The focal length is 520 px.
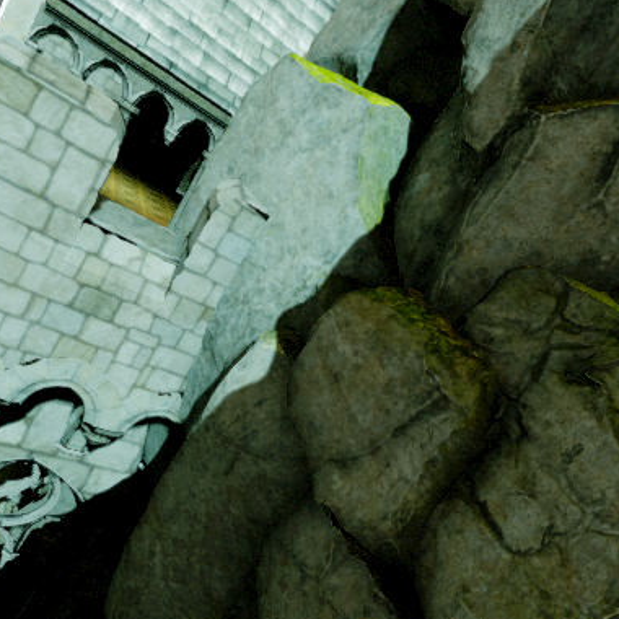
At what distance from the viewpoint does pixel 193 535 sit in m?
6.07

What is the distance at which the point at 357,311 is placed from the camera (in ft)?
16.7

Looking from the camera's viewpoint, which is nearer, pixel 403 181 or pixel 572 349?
pixel 572 349

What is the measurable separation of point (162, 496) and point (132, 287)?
2526mm

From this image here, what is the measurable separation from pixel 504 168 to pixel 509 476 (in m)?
2.98

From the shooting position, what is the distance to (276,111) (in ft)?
20.5

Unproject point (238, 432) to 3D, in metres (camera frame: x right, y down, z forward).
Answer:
(-0.73, 1.30, 5.46)

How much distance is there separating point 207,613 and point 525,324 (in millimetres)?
4846

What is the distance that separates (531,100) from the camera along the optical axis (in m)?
5.20

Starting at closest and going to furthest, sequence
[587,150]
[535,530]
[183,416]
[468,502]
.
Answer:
[535,530] → [468,502] → [587,150] → [183,416]

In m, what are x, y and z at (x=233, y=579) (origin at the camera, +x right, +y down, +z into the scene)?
(-0.85, 3.06, 5.78)

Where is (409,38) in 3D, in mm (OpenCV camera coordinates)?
(1540, -4061, 8066)

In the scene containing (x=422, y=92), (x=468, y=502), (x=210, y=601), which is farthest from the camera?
(x=422, y=92)

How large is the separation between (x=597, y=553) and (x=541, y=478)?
72 centimetres

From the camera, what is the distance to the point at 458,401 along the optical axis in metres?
4.51

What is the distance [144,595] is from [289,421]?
3283mm

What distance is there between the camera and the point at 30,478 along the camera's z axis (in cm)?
810

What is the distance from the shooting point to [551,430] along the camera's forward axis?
3.98 meters

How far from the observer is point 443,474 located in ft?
14.4

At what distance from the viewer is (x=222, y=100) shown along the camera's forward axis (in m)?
11.4

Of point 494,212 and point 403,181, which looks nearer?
point 494,212

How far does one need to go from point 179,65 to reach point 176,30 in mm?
963
